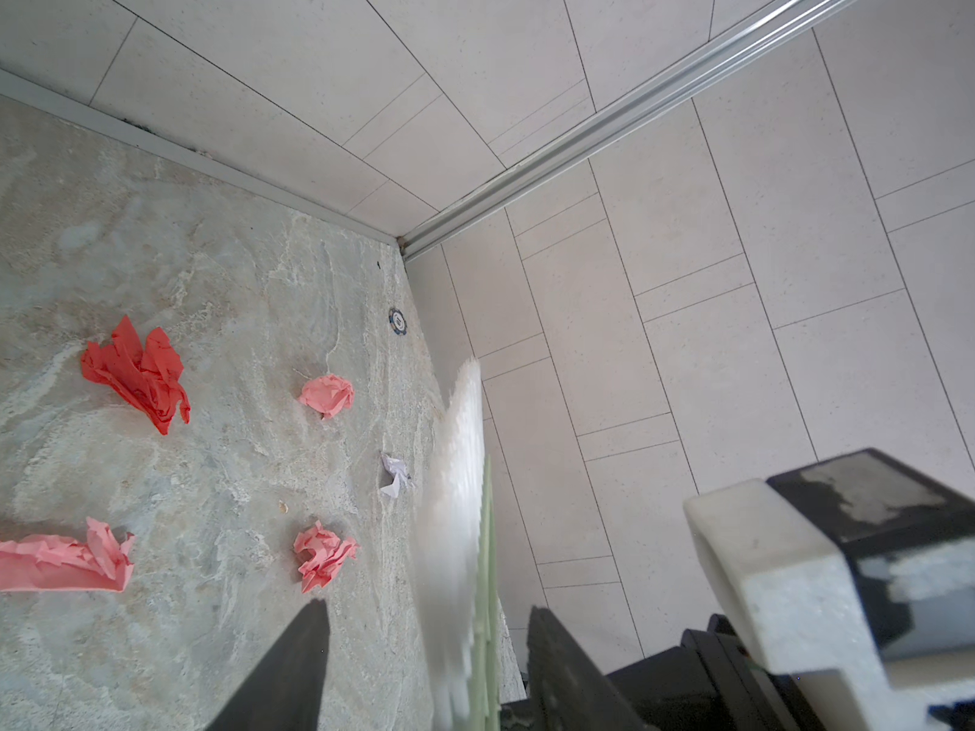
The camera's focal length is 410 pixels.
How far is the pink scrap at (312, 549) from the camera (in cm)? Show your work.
Physical size ≈ 5.0 cm
Edge pixels: (298, 534), (336, 575)
Size in the image = sqrt((336 - 298)^2 + (575 - 534)^2) = 56 px
Distance from the camera = focal length * physical size / size in the image = 410 * 5.0 / 56 = 36.6 cm
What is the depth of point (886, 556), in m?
0.090
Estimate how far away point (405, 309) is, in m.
0.632
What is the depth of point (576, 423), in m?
0.641
